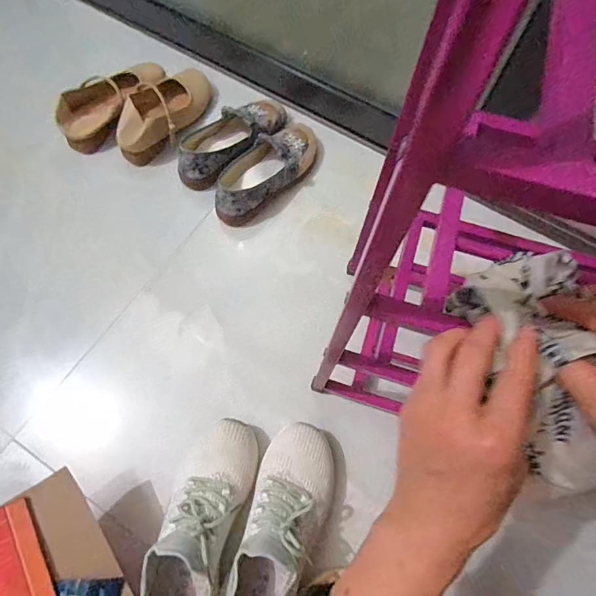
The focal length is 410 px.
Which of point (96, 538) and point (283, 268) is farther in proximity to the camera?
point (283, 268)

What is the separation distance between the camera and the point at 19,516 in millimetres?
438

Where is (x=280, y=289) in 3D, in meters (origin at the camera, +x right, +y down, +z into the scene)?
(-0.028, -0.013, 0.666)

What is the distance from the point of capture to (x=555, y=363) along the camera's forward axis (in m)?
0.243

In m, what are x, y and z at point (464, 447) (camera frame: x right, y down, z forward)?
(0.087, 0.078, 0.214)

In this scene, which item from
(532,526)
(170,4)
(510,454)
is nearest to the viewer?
(510,454)

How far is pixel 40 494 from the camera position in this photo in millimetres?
452

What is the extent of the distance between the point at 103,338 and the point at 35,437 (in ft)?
0.548

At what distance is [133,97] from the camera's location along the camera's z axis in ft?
2.441

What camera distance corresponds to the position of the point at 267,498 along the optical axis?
482mm

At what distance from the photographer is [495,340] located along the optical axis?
0.811 ft

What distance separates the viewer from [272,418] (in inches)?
24.23

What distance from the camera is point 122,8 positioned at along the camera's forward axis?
0.868 metres

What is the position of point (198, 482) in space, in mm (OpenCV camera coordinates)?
(-124, 230, 507)

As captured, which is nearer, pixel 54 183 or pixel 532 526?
pixel 532 526

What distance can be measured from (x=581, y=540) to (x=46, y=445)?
771mm

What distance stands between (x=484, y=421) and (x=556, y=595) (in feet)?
1.706

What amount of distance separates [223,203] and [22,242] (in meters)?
0.367

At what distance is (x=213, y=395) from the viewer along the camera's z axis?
63.1 centimetres

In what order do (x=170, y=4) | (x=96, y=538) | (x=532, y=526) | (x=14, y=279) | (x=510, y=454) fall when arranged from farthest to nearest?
(x=170, y=4) > (x=14, y=279) > (x=532, y=526) > (x=96, y=538) > (x=510, y=454)

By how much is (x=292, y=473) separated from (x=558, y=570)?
0.391 m

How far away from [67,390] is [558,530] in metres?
0.743

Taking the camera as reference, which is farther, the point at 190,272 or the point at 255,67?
the point at 255,67
